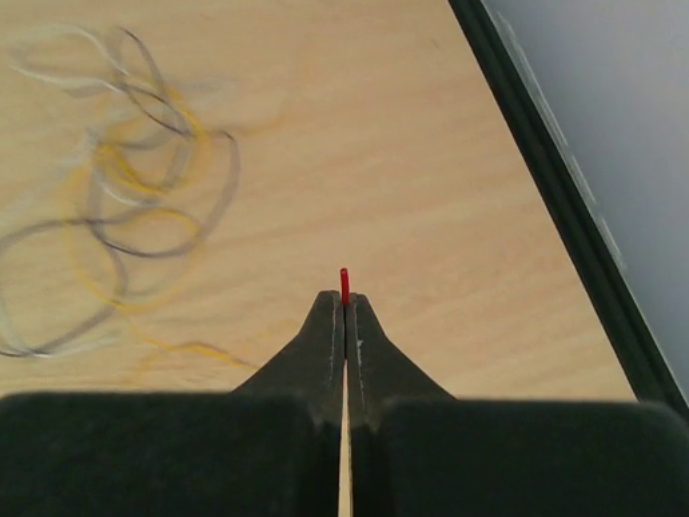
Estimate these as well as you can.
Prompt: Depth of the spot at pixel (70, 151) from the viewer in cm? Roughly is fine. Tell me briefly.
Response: The estimated depth of the spot at pixel (70, 151) from the camera is 41 centimeters.

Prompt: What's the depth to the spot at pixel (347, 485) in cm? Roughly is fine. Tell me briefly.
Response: The spot at pixel (347, 485) has a depth from the camera of 5 centimeters.

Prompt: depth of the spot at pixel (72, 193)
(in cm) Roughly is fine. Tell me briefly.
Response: In camera coordinates, the spot at pixel (72, 193) has a depth of 40 centimeters.

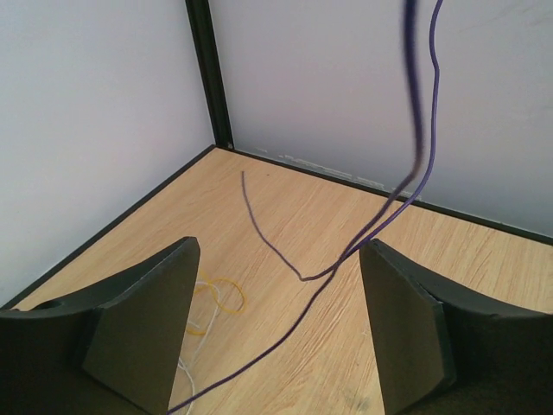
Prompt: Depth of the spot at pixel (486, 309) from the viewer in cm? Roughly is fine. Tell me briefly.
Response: The estimated depth of the spot at pixel (486, 309) from the camera is 7 centimeters.

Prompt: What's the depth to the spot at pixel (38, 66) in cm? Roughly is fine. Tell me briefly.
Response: The spot at pixel (38, 66) has a depth from the camera of 41 centimeters.

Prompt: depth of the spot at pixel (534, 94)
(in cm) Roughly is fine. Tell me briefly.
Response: In camera coordinates, the spot at pixel (534, 94) has a depth of 41 centimeters.

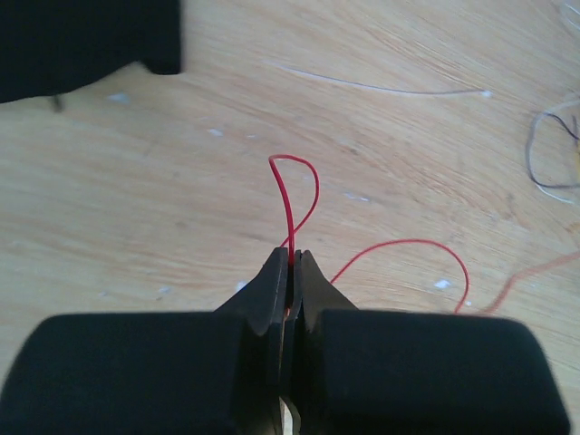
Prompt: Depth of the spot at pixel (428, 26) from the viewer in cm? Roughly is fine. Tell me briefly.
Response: The estimated depth of the spot at pixel (428, 26) from the camera is 35 centimeters.

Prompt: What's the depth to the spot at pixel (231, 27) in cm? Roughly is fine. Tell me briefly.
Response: The spot at pixel (231, 27) has a depth from the camera of 27 centimeters.

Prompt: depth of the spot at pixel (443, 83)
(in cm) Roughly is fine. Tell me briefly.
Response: In camera coordinates, the spot at pixel (443, 83) has a depth of 35 centimeters.

